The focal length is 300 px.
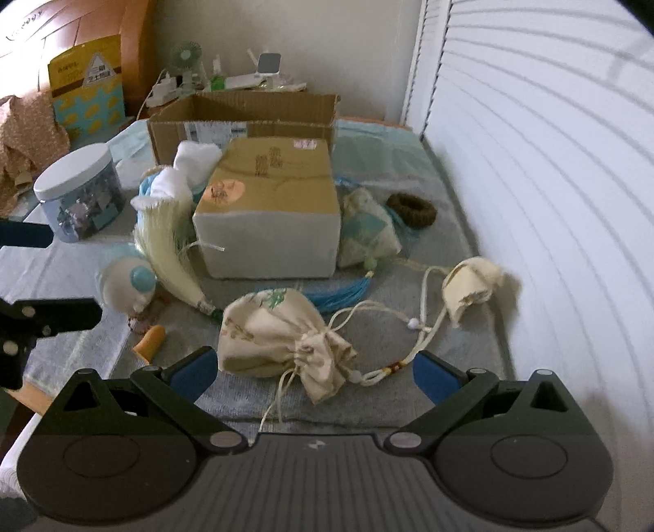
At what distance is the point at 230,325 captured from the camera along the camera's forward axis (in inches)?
6.41

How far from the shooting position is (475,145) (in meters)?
0.30

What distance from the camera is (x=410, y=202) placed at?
280 mm

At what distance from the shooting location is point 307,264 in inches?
8.48

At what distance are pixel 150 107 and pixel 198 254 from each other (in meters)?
0.86

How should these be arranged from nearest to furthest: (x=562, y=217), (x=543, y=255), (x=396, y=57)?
(x=562, y=217) < (x=543, y=255) < (x=396, y=57)

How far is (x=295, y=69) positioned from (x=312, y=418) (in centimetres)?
106.6

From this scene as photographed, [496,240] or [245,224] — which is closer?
[245,224]

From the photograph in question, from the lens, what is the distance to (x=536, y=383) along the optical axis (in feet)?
0.23

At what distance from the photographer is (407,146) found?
42.7 centimetres

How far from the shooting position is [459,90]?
1.102 ft

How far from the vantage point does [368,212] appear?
0.24 metres

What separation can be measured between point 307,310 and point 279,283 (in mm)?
59

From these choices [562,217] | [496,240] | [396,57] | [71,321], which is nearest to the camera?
[71,321]

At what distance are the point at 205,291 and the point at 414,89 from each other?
901 mm

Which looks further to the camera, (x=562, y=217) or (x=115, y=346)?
(x=115, y=346)

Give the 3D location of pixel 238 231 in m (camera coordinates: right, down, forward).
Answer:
(-0.050, -0.032, 0.191)

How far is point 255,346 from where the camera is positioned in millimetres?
154

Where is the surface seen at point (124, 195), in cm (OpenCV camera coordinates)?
(-23.2, -10.3, 30.6)

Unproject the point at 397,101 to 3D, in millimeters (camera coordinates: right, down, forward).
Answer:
(277, -612, 887)

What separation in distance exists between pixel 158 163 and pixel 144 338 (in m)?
0.26

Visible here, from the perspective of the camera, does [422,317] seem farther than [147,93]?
No

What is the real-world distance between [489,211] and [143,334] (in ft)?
1.05
